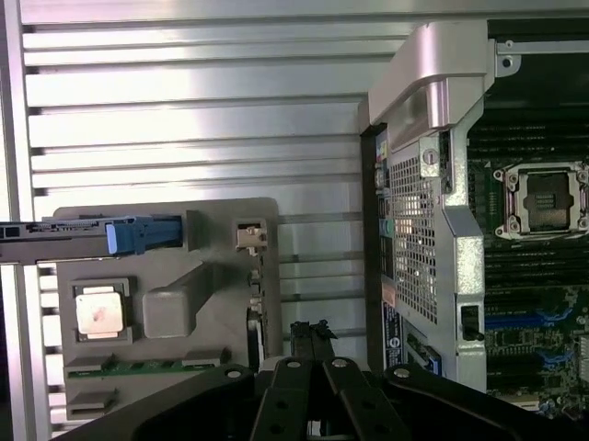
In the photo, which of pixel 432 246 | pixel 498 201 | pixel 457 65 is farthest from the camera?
pixel 498 201

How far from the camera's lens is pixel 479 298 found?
0.200 meters

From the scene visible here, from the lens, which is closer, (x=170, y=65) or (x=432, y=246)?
(x=432, y=246)

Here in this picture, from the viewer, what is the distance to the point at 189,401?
0.283ft

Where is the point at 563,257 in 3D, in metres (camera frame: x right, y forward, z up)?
(0.267, 0.354, -0.033)

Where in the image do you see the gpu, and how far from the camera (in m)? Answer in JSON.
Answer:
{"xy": [255, 308], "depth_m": 0.294}

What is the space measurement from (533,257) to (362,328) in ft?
0.598

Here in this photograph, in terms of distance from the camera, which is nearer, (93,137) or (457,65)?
(457,65)

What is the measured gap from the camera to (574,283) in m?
0.354

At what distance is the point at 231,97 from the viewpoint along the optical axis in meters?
0.359

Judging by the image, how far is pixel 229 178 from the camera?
0.362m

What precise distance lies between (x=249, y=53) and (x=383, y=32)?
135 millimetres

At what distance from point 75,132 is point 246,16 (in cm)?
20.6

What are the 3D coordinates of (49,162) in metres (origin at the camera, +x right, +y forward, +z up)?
(-0.243, 0.356, 0.062)

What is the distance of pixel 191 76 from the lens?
357mm

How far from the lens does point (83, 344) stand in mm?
342

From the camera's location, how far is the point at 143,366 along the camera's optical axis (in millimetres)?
346

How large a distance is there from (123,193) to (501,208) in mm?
372
